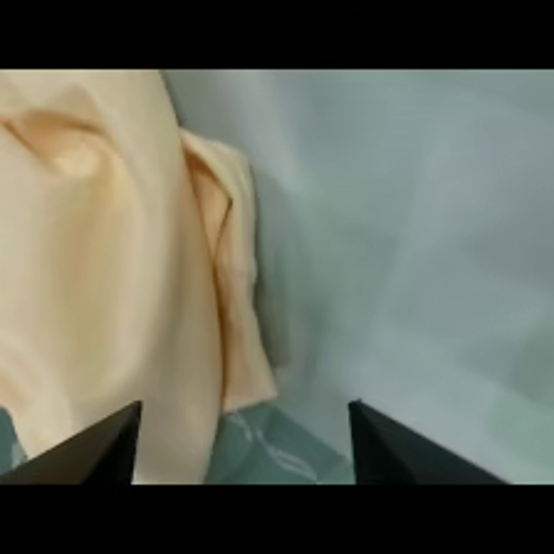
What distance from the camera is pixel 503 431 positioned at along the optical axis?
0.155 metres

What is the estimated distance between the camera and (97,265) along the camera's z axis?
19.5cm

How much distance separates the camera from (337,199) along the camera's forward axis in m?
0.165

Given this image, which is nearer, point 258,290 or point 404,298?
point 404,298

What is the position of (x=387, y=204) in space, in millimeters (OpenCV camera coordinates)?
(40, -28, 154)

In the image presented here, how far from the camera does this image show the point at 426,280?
155mm

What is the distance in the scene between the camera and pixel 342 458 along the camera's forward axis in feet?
0.663

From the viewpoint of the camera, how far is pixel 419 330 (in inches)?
6.37

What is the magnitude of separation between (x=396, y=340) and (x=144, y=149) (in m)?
0.097

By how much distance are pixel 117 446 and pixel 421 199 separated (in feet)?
0.358

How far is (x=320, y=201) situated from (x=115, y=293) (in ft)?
0.245

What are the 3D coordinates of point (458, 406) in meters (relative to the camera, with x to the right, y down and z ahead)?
(0.062, 0.028, 0.162)

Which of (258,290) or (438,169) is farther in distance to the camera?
(258,290)

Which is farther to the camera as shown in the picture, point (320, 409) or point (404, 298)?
point (320, 409)

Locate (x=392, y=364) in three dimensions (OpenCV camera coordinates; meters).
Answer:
(0.046, 0.017, 0.173)

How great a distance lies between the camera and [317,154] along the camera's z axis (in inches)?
6.44

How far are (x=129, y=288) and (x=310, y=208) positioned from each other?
6.4cm

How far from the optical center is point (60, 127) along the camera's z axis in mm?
196

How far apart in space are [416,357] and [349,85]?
0.257 feet

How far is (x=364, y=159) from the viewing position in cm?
15.4

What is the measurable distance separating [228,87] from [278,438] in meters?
0.130
